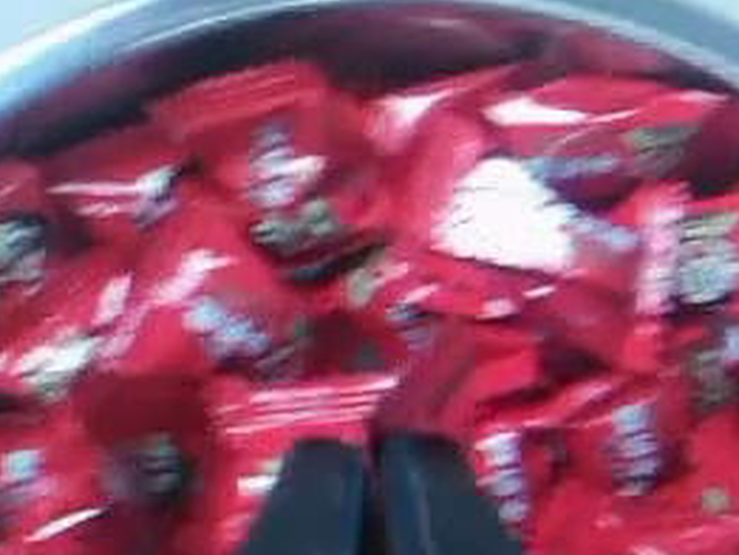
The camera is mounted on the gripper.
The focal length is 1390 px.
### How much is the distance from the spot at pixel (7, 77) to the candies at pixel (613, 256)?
I get 9.4 cm.

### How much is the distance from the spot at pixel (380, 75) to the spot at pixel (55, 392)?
I get 7.1 cm.

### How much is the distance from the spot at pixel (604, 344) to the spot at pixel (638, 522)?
I get 2.9 cm.

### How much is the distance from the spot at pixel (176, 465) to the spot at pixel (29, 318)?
I get 3.2 cm.

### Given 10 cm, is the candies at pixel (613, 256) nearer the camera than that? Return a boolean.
False

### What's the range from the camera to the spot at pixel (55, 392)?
It's about 21.3 cm away.

